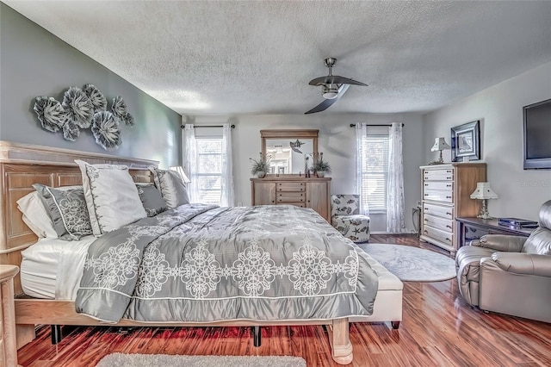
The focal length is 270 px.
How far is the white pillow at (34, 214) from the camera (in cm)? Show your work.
Endpoints: (29, 192), (52, 238)
Real size ≈ 38.0 cm
Size in the image = √((52 - 29)² + (238 - 192)²) = 51 px
Depth = focal length · real size / size in the image = 270 · 38.0 / 51 = 201.2 cm
